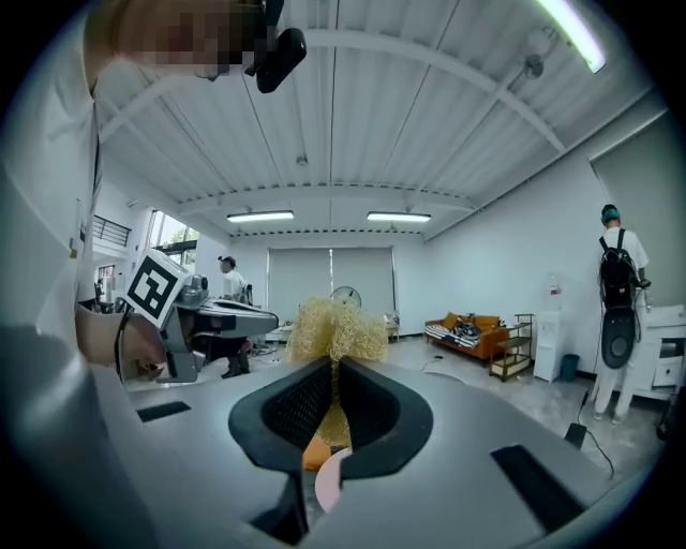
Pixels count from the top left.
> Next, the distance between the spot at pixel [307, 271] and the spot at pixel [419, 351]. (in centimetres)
Around 306 cm.
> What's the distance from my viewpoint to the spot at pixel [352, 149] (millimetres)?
Around 1560 mm.
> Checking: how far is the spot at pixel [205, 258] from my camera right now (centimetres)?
Around 305 cm.
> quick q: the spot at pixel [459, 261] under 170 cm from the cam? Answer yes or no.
No.
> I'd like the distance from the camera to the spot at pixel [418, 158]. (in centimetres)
Around 163 cm.
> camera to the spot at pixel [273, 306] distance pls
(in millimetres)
Around 3802 mm.
